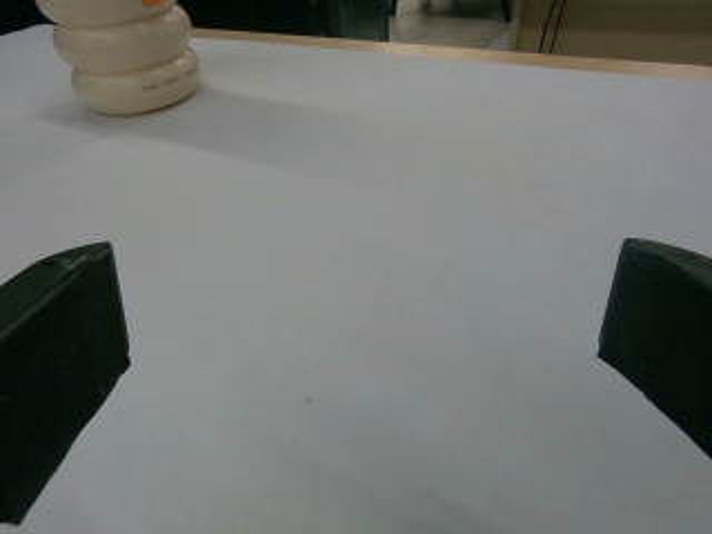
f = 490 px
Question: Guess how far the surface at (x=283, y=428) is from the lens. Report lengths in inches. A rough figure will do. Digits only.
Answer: 6

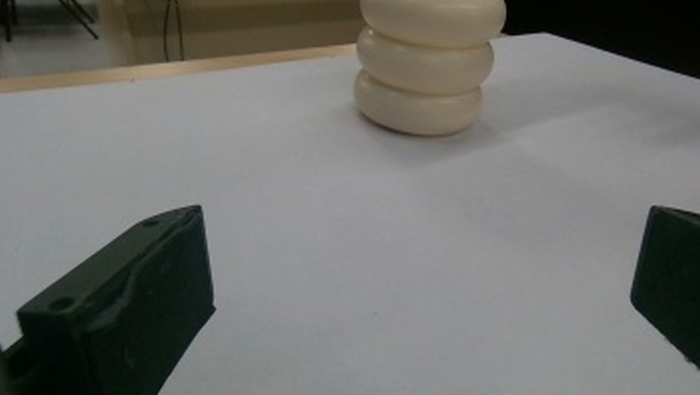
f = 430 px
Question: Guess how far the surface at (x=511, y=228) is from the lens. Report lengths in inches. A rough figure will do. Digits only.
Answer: 9

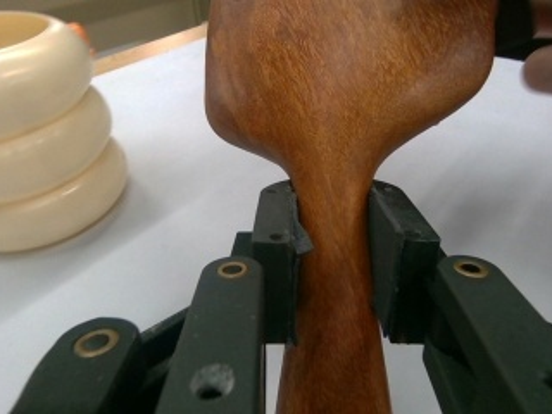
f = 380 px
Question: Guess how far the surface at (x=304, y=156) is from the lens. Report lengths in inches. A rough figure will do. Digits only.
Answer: 4

